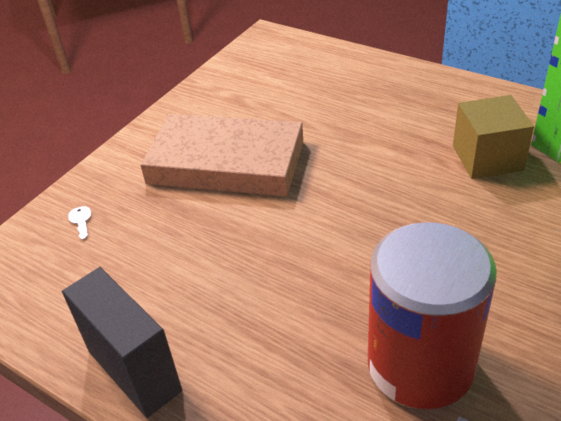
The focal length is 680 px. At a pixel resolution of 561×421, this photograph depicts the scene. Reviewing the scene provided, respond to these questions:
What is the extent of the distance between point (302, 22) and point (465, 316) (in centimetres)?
185.4

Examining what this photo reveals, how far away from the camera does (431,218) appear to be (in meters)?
0.59

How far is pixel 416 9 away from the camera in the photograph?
7.008ft

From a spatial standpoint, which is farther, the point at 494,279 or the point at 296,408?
the point at 296,408

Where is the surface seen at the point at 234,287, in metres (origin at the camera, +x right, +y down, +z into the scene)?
(-0.037, 0.062, 0.550)

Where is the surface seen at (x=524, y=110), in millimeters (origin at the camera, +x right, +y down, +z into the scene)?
(246, -101, 693)

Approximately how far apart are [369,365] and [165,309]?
0.17 meters

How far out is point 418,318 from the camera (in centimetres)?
39.2

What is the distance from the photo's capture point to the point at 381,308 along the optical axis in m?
0.41

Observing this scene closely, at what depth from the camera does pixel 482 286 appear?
1.290ft

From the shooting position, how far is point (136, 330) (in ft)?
1.42

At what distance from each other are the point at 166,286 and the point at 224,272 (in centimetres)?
4.8

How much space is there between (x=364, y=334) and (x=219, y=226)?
0.554ft

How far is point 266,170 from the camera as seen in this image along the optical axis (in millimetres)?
614

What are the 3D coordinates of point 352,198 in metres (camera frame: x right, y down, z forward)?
(0.065, -0.011, 0.617)

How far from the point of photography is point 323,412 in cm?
46.4

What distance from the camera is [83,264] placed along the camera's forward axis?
58.0 cm

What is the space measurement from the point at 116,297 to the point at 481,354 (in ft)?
0.85

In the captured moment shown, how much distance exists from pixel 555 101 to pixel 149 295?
0.39 m
